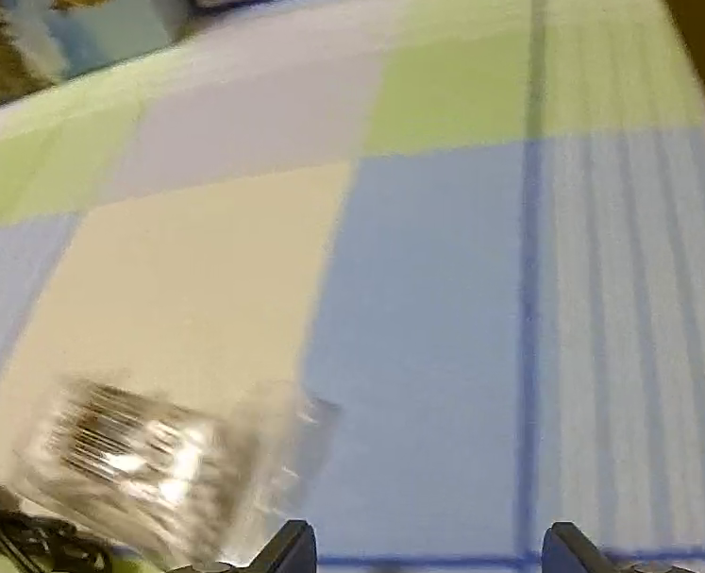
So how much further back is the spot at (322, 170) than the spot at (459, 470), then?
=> 11.2 centimetres
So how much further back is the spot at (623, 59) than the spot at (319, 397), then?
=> 7.8 centimetres
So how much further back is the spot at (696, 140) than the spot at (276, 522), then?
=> 5.5 centimetres
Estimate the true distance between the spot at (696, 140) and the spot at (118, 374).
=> 24.9 centimetres
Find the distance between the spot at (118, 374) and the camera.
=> 26.7 centimetres
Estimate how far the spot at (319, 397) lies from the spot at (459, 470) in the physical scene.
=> 5.5 centimetres
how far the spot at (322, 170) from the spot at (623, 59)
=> 15.2 centimetres
